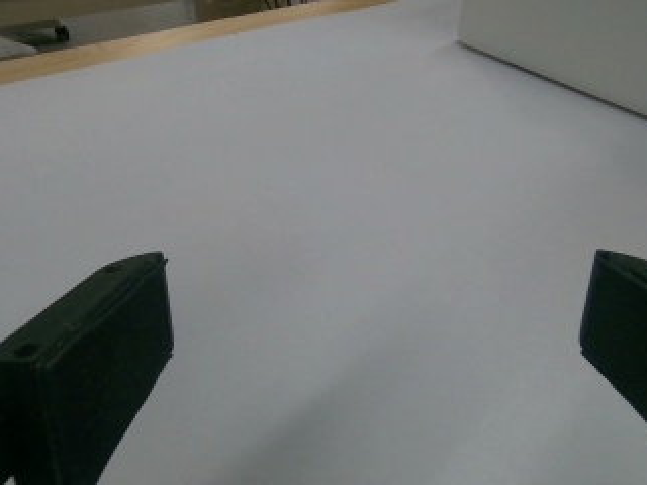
Farther one, the point at <557, 209> or the point at <166, 449>?
The point at <557, 209>
Tell me how far into the scene the point at <39, 225> sits, measured from the camera.
Approximately 21.0 centimetres
From this vantage point, how far off is the point at <599, 100>?
Approximately 35.1 centimetres
